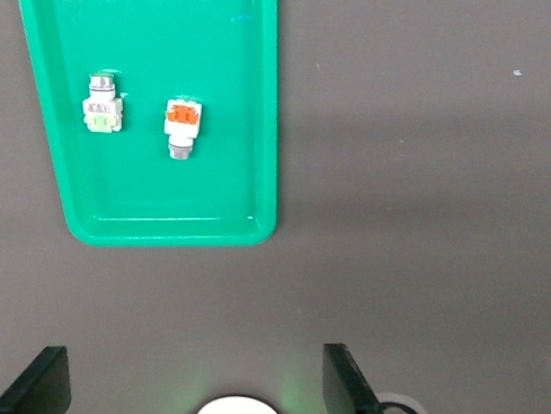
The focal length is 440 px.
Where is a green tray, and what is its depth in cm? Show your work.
Position in the image: (178, 18)
Endpoints: (40, 97), (276, 91)
Apparent size = √((276 − 40)² + (97 − 91)²) = 236 px
Physical size ≈ 26.8 cm
Distance = focal length × physical size ÷ apparent size = 440 × 26.8 ÷ 236 = 50.0 cm
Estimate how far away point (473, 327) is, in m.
0.611
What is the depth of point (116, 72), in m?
0.502
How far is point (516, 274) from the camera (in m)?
0.571
